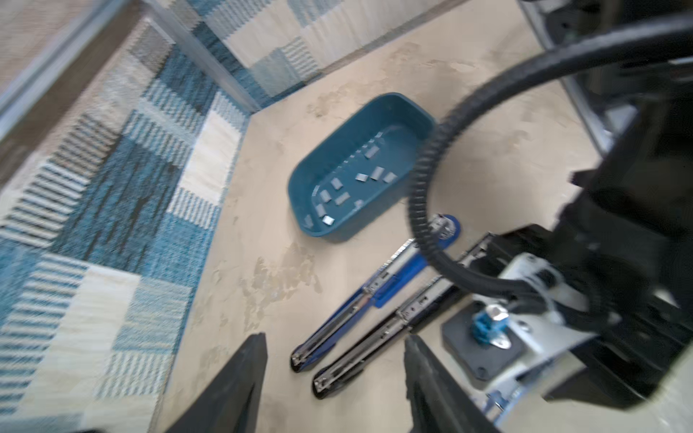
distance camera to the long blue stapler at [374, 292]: 31.6 centimeters
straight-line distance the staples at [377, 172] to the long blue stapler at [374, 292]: 19.2 centimeters
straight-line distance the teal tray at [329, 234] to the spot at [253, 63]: 62.0 centimeters
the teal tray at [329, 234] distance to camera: 34.9 centimeters
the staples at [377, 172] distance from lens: 41.8 centimeters
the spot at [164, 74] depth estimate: 62.1 centimeters
